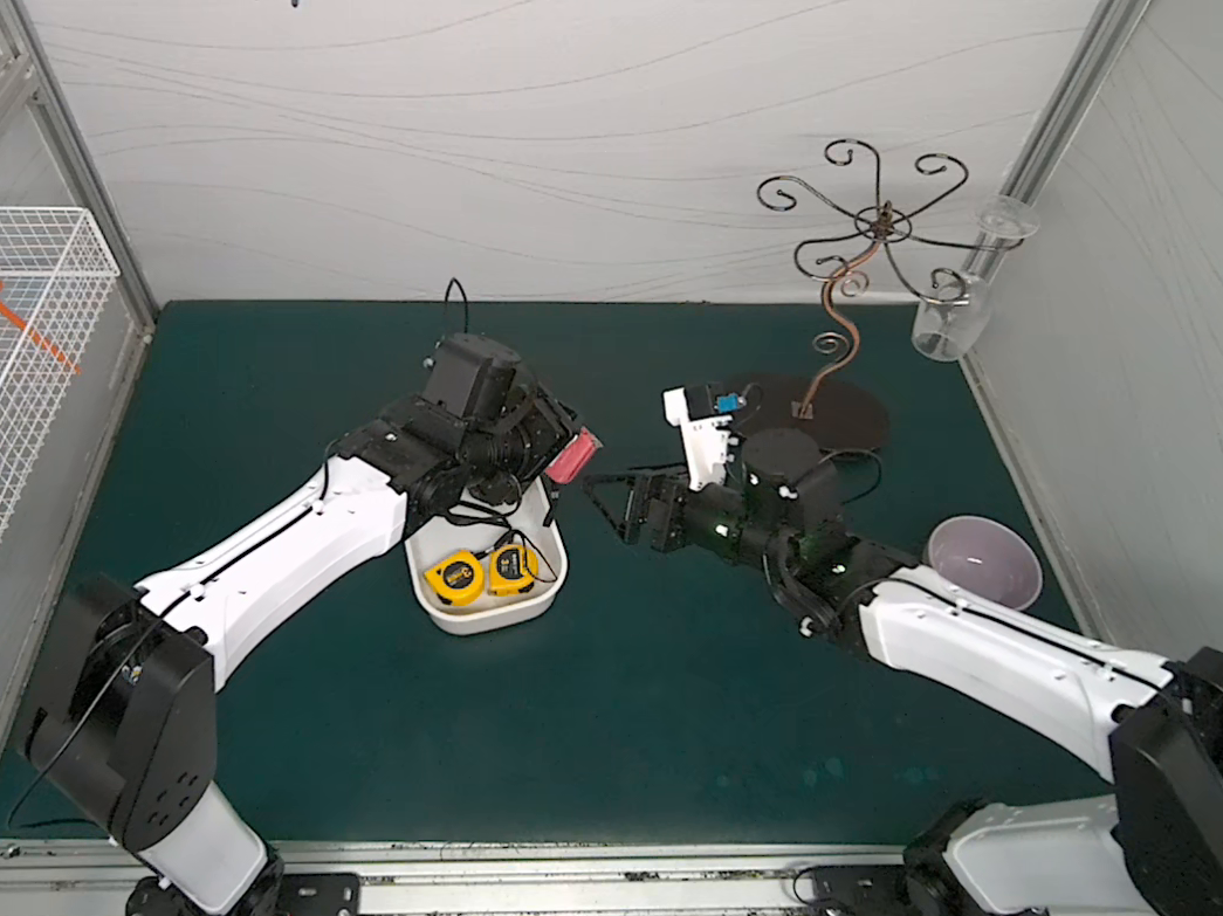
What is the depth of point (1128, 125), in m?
0.941
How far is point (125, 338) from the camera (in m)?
1.222
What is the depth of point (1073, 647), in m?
0.509
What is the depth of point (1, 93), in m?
0.888
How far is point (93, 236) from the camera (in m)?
0.783
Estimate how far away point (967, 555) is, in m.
0.946
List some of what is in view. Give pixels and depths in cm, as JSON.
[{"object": "black yellow tape measure", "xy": [513, 567], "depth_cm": 94.3}, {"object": "brown metal jewelry stand", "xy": [839, 254], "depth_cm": 82.7}, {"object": "clear glass cup", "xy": [955, 308], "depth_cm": 92.2}]
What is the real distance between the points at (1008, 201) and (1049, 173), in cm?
5.5
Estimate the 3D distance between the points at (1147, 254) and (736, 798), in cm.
71.3
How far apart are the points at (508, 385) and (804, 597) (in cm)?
27.7
